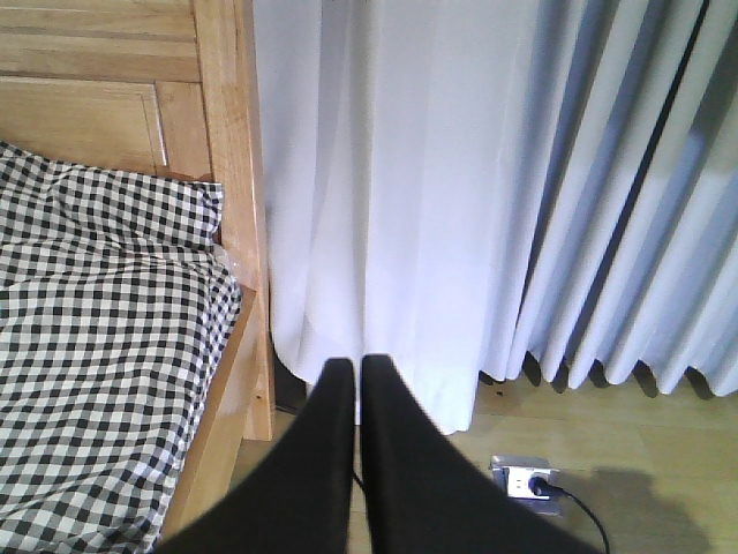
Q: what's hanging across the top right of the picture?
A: white curtains
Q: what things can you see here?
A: bed, checkered bedding, curtains, floor socket with a plug, black cable, gripper
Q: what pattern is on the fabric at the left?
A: black and white checks
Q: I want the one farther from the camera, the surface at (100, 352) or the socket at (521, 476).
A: the socket at (521, 476)
